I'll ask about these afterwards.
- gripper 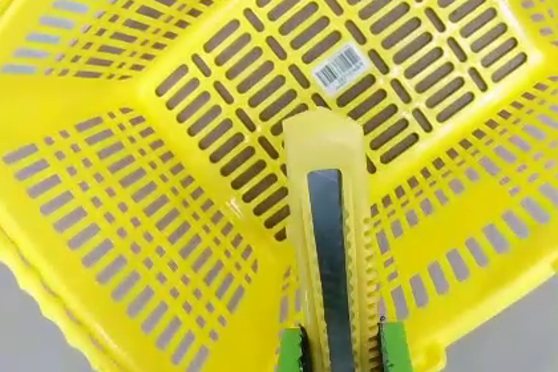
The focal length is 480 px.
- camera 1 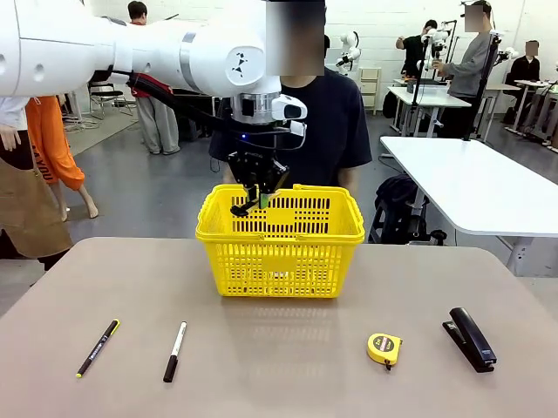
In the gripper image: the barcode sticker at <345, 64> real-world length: 37 millimeters.
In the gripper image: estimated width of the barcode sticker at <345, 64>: 25 millimeters.
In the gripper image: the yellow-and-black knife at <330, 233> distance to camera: 127 millimeters.
